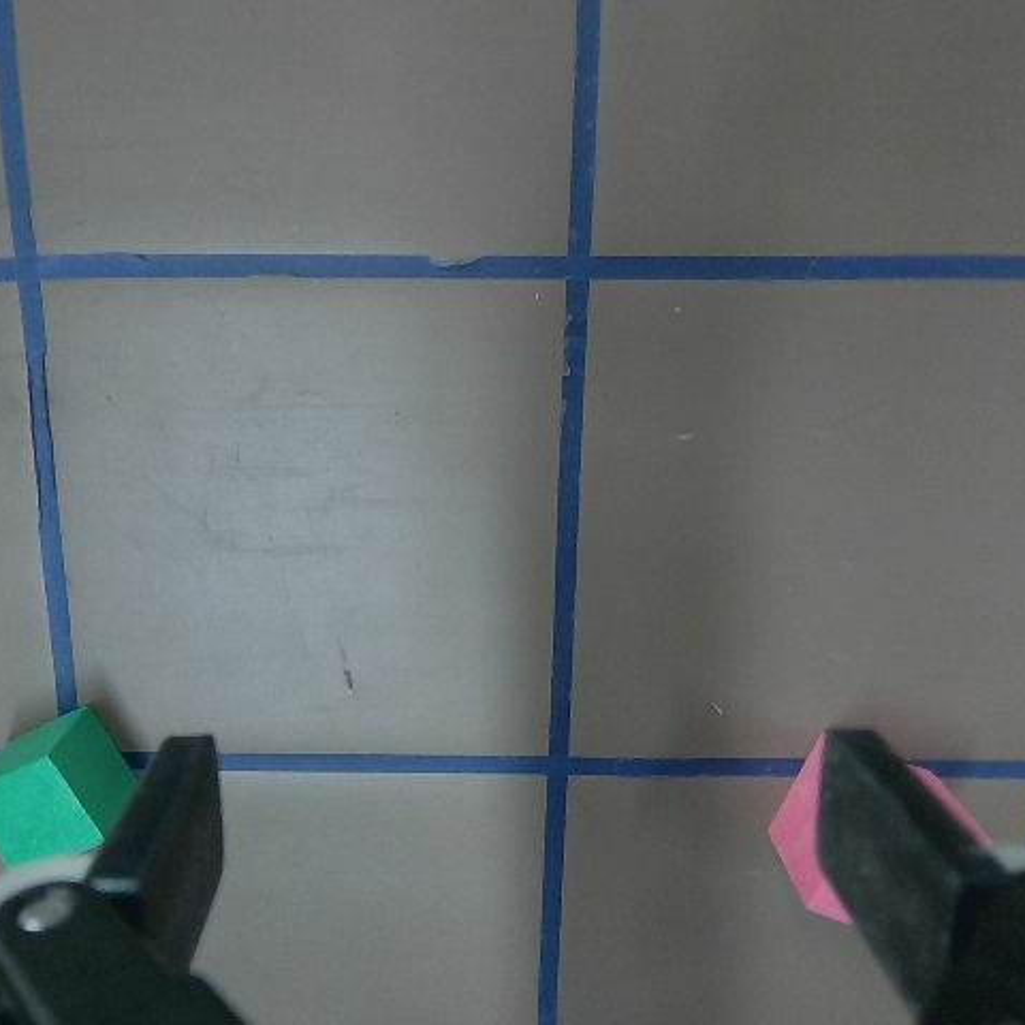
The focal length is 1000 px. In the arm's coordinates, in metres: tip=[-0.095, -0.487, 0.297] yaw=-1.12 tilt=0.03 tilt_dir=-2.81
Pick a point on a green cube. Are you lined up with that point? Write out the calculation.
Green cube: pixel (56, 789)
Going straight down, the gripper lands at: (488, 442)
Offset right in the image ≈ -0.190 m
Offset up in the image ≈ -0.142 m
Image right, in the arm's axes = (cos(yaw), sin(yaw)) = (cos(-1.12), sin(-1.12)) = (0.436, -0.900)
Image up, in the arm's axes = (-sin(yaw), cos(yaw)) = (0.900, 0.436)
Move = offset right * image right + offset up * image up = -0.190 * (0.436, -0.900) + (-0.142) * (0.900, 0.436) = (-0.211, 0.109) m
Target = tip + move = (-0.095, -0.487) + (-0.211, 0.109) = (-0.306, -0.378) m
Length of the move = sqrt((-0.211)^2 + 0.109^2) = 0.237 m
Lined up (within 0.02 m)? 0.237 >= 0.02, so no
